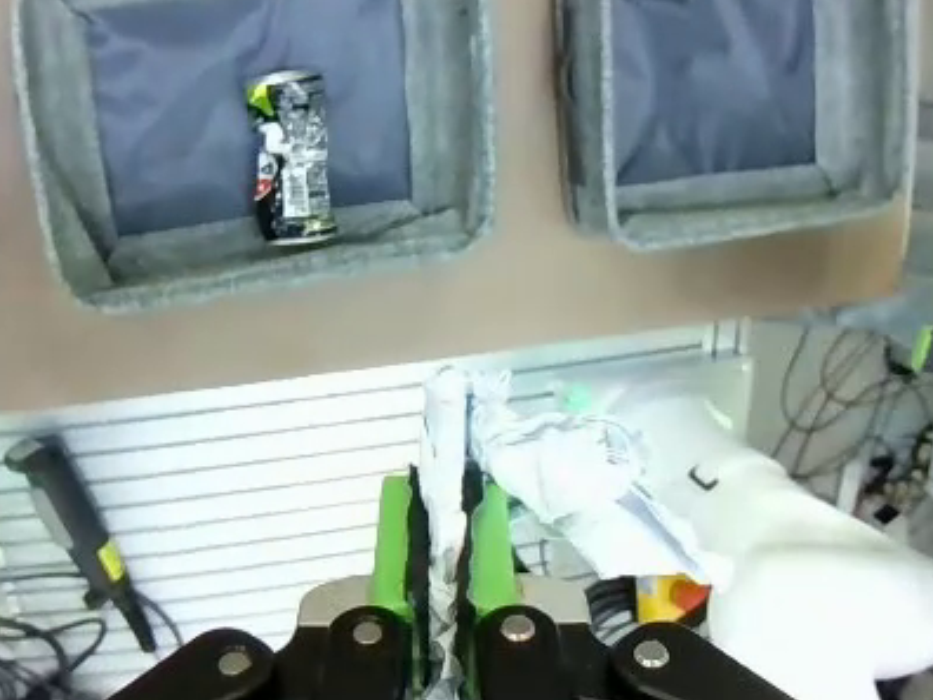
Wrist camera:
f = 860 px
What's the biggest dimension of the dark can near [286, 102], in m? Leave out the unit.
0.110
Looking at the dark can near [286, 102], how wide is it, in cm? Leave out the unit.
4.6
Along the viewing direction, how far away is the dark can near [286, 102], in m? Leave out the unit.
0.530
